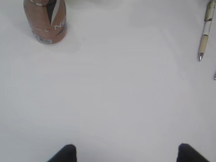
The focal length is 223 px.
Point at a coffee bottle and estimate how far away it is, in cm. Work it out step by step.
Pixel: (45, 20)
Edges: (28, 21), (66, 21)
Span in the image = 66 − 28 = 38 px
Physical span ≈ 5.2 cm
Distance = focal length × physical span ÷ span in the image = 223 × 5.2 ÷ 38 = 30.5 cm
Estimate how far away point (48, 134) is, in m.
0.354
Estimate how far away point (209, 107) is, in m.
0.435
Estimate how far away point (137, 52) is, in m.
0.416
